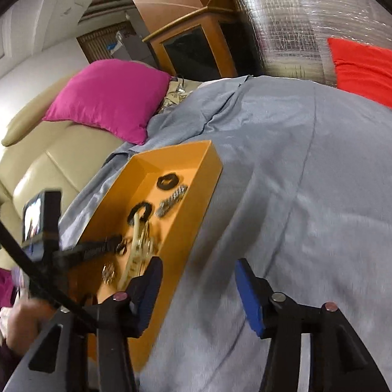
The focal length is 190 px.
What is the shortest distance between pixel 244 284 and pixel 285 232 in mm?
156

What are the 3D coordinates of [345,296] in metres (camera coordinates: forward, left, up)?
(0.131, -0.165, -0.105)

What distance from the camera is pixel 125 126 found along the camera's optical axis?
0.495m

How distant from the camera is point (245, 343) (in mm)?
141

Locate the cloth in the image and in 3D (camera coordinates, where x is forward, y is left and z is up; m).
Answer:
(314, 211), at (0.226, -0.169, -0.018)

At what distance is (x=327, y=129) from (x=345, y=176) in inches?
7.15

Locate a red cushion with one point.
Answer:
(373, 76)

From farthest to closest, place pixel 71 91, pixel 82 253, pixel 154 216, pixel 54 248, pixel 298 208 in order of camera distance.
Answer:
pixel 71 91
pixel 154 216
pixel 298 208
pixel 82 253
pixel 54 248

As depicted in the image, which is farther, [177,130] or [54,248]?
[177,130]

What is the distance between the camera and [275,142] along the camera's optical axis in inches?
14.21

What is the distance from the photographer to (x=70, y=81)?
45.7 centimetres

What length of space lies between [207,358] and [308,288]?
13.5 centimetres

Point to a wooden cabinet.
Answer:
[193,50]

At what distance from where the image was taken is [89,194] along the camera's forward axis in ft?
1.632

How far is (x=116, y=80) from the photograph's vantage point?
49.4cm

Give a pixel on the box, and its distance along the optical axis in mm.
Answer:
(202,205), 274 mm

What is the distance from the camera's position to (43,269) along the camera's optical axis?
13.0cm

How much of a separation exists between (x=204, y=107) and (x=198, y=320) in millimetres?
540

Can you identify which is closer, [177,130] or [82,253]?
[82,253]

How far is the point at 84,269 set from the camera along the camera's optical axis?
28.1cm

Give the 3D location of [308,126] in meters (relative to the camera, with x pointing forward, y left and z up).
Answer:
(0.378, -0.276, 0.178)
